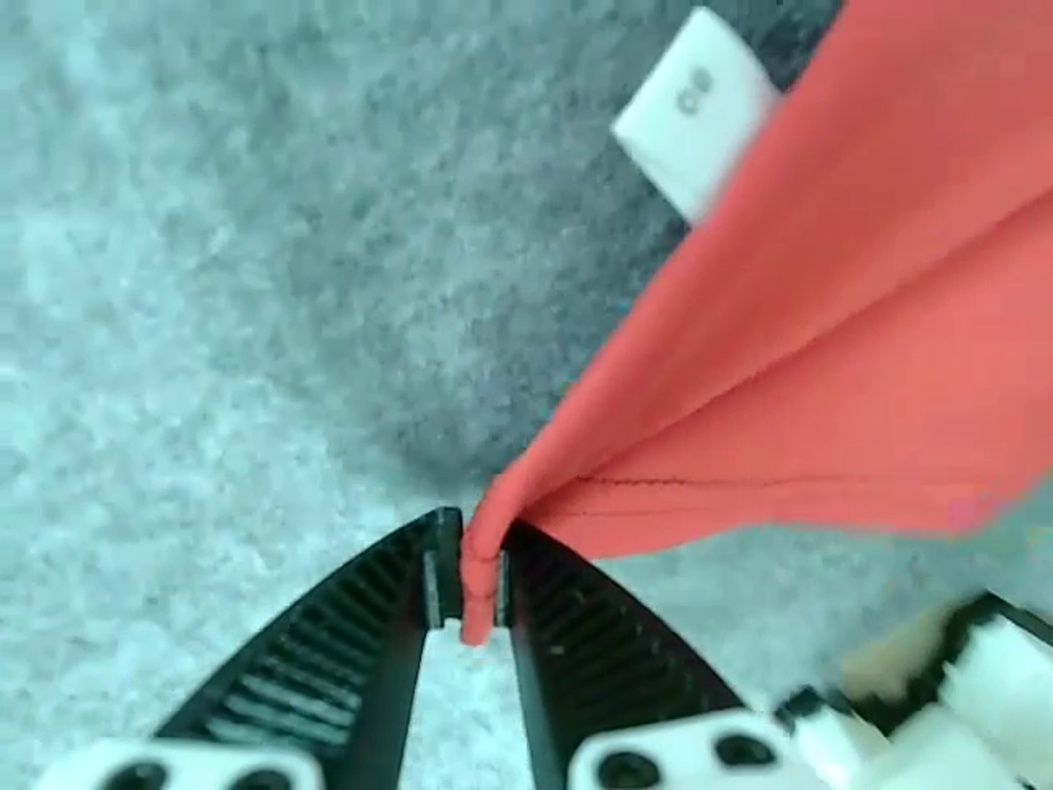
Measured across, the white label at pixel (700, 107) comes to 1.6 cm.
